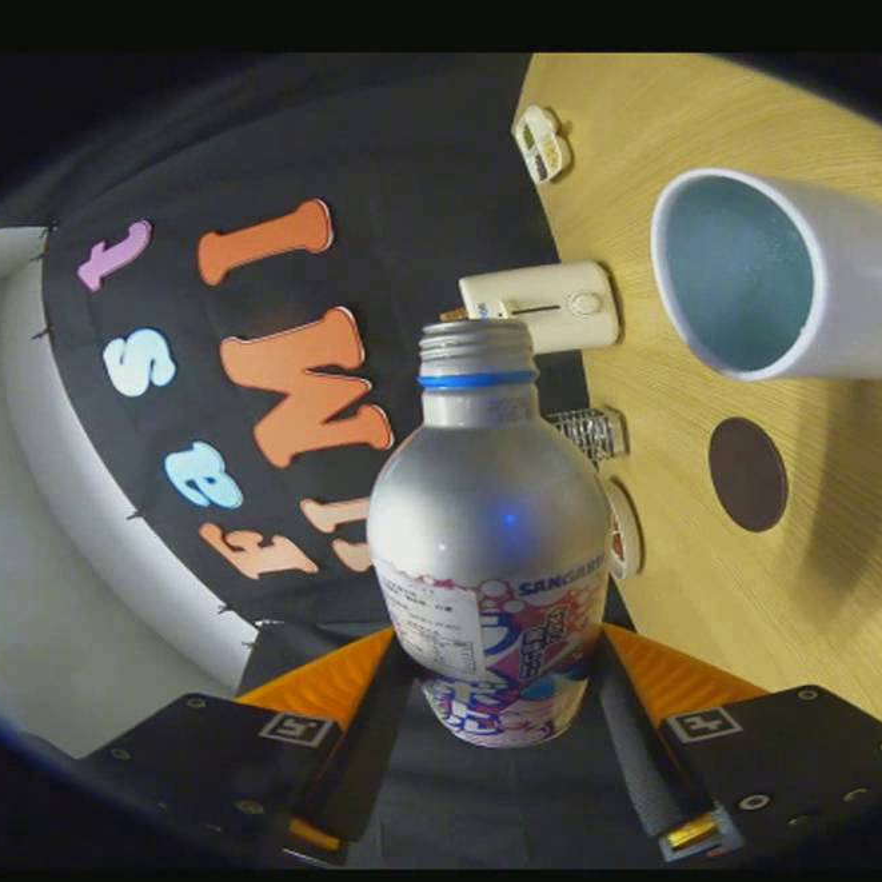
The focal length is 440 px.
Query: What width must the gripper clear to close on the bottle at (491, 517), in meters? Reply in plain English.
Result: Edge to edge, the bottle at (491, 517) spans 0.061 m.
